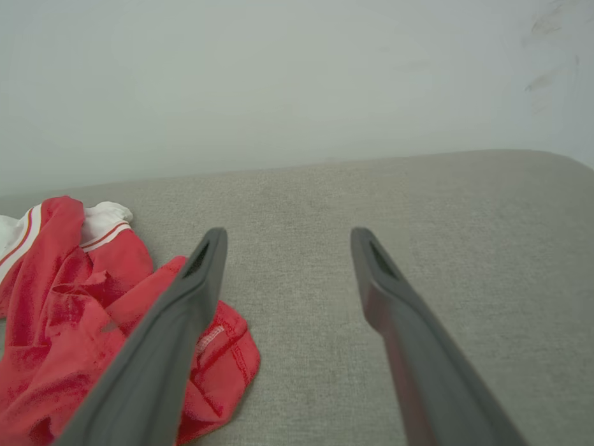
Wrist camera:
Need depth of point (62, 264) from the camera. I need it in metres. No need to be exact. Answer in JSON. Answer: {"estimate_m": 0.26}
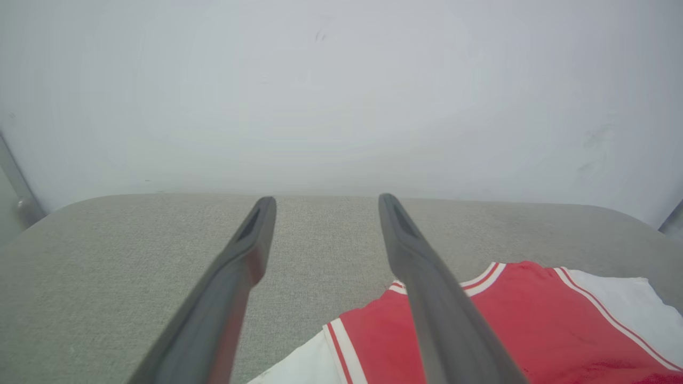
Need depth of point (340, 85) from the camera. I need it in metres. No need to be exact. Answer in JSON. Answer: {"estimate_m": 0.53}
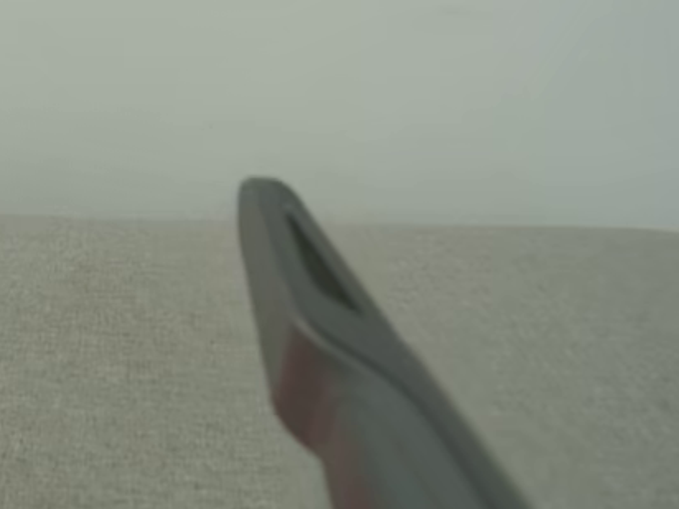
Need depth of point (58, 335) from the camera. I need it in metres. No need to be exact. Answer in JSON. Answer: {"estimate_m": 0.34}
